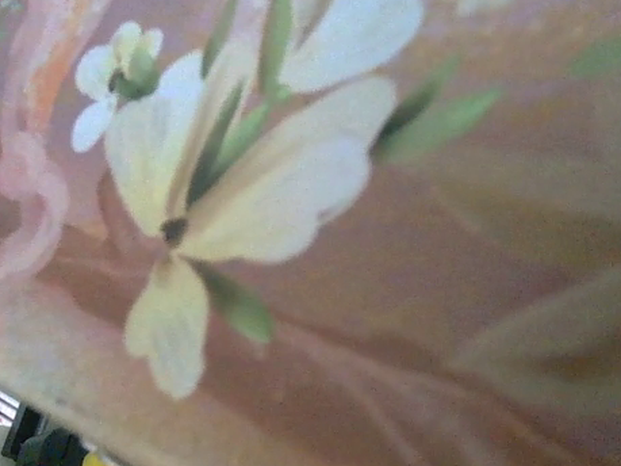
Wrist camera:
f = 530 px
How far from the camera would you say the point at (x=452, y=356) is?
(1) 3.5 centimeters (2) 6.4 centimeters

(2)

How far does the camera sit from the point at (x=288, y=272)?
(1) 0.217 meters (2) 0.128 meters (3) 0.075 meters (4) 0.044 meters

(3)

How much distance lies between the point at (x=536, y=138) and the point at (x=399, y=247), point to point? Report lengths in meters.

0.022 meters.

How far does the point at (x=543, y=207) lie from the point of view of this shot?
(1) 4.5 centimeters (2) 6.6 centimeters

(2)

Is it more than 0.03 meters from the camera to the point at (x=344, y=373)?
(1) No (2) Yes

(2)

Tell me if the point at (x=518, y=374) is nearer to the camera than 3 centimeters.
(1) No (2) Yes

(1)

